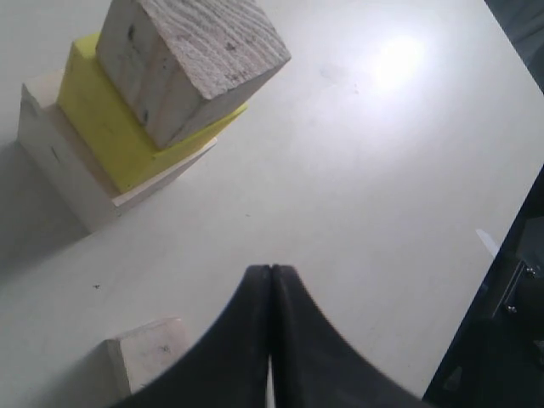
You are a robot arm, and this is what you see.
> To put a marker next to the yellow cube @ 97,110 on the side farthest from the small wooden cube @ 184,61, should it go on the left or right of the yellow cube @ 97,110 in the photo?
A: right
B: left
B
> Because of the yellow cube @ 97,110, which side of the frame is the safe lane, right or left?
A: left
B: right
B
